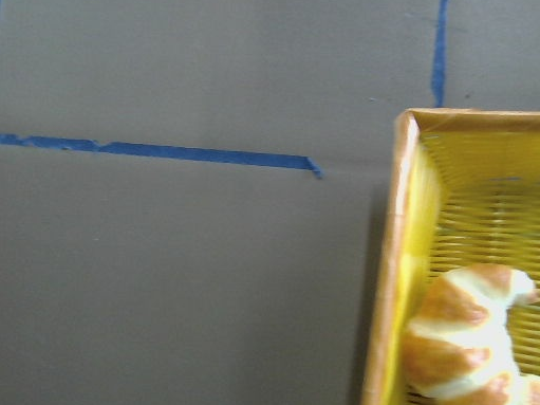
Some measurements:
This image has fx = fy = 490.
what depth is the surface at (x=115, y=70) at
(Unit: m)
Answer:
0.397
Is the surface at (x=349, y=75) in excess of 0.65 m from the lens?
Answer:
no
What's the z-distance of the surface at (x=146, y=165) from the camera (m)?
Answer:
0.388
